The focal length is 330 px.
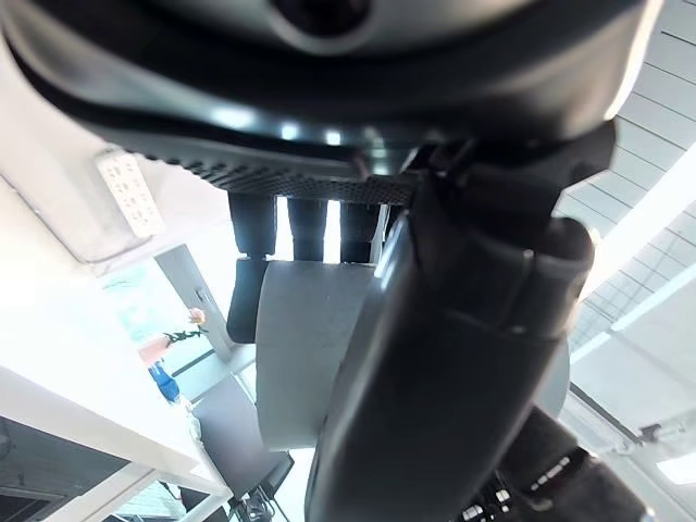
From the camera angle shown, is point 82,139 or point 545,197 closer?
point 545,197

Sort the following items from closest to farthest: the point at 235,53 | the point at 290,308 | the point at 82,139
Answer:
the point at 235,53, the point at 290,308, the point at 82,139

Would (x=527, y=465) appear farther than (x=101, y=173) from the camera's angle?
No

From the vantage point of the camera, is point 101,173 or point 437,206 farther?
point 101,173

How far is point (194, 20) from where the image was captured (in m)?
0.039

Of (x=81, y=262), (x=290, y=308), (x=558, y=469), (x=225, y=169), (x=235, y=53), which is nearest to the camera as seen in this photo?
(x=235, y=53)

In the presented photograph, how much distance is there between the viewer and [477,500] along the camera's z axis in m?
0.161

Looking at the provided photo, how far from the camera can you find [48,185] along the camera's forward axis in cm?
62.7

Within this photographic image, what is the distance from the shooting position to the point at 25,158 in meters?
0.577

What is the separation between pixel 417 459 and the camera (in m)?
0.062

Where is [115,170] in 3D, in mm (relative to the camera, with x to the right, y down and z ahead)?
(-516, -218, 686)

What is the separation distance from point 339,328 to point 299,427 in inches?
1.23

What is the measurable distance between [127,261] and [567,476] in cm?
99.9

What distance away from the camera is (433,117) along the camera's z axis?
46mm

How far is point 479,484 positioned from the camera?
65mm

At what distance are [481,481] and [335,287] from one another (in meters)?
0.064

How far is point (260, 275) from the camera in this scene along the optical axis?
0.410 feet

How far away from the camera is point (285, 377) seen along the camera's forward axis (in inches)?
3.76

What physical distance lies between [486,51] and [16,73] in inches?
30.75

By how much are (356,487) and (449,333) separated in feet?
0.134

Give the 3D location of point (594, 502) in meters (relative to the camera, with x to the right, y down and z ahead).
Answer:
(0.092, 0.091, 0.131)

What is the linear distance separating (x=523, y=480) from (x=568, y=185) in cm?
15.1

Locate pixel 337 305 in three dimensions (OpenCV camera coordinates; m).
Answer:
(-0.008, 0.010, 0.102)
